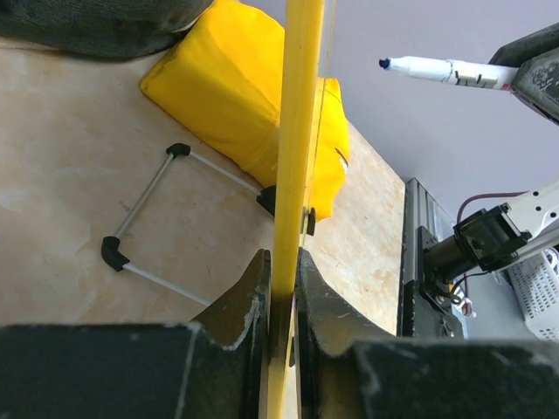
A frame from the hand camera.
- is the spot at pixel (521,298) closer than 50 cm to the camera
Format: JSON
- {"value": false}
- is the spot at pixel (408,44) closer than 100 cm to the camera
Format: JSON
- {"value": true}
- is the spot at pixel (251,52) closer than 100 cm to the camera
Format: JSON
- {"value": true}
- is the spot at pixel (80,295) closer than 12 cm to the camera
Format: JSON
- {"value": false}
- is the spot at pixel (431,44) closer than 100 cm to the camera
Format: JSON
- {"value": true}
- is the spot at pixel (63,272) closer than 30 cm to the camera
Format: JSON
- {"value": true}
